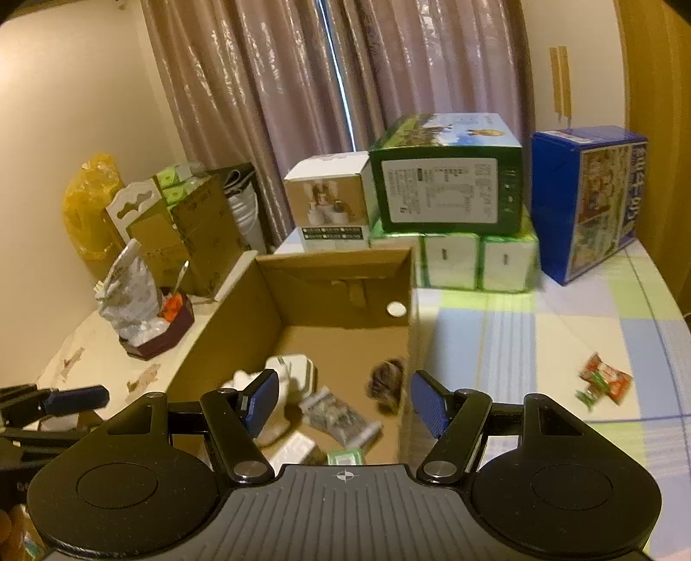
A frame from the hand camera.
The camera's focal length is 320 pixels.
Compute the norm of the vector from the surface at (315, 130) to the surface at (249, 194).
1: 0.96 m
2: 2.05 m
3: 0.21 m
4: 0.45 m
4

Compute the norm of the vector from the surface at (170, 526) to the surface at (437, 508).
0.05 m

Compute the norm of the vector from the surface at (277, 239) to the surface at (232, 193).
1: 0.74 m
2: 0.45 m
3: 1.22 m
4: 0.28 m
2

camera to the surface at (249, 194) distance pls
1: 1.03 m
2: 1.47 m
2

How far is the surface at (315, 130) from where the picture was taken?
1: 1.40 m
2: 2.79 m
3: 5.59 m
1

